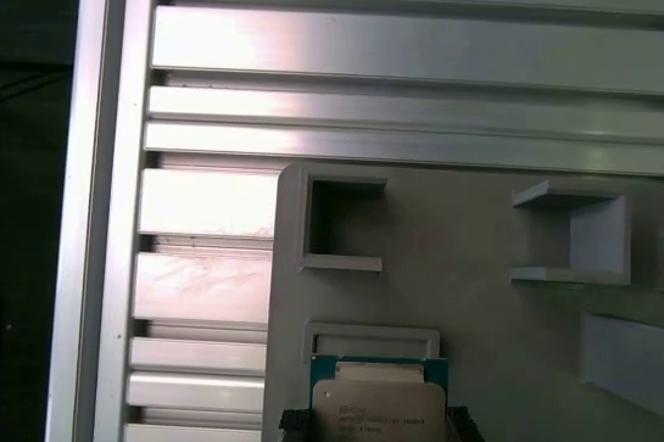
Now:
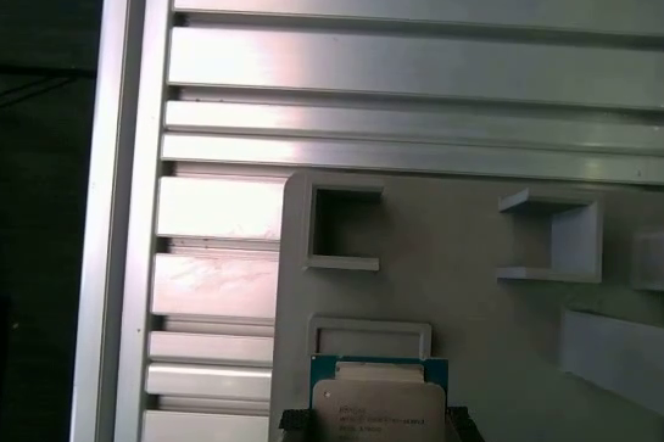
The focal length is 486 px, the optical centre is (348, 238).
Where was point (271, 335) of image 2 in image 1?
[263, 341]
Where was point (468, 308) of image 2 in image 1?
[479, 312]
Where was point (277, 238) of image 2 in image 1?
[270, 235]
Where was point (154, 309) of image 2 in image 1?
[136, 313]
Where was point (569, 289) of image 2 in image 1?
[590, 291]
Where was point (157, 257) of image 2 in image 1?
[140, 256]
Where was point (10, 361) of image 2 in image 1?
[3, 362]
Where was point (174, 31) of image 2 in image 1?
[159, 10]
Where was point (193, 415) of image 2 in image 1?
[178, 429]
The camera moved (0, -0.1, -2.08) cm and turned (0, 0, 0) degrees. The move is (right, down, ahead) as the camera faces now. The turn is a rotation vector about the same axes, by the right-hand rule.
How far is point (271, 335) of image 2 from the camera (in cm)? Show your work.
Match in image 1: (263, 341)
Lens distortion: small
Corrected for the turn = (263, 341) rotated by (0, 0, 0) degrees = (263, 341)
Disparity in x = 263 − 271 = -8 px, too small to triangulate
Estimated depth ≈ 24.7 cm
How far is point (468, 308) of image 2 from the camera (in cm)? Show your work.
Match in image 1: (479, 312)
Lens distortion: small
Corrected for the turn = (479, 312) rotated by (0, 0, 0) degrees = (479, 312)
Disparity in x = 479 − 468 = 11 px
Pixels from centre = 479 − 348 = 131 px
Depth = (focal length × move right − pixels from centre × move ahead) ÷ disparity = (486 × 0 − 131 × (-2.08)) ÷ 11 = (0 − (-272.48)) ÷ 11 = 272.48 ÷ 11 = 24.8 cm
